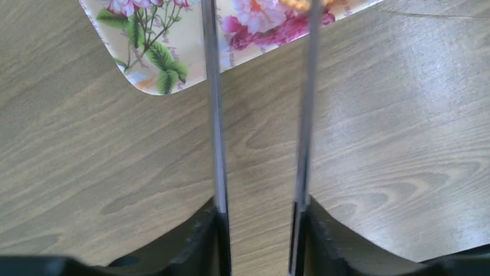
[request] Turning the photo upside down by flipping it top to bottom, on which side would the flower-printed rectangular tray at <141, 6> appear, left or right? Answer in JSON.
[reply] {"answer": "left"}
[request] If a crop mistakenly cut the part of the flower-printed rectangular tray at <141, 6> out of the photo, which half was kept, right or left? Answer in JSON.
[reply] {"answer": "right"}
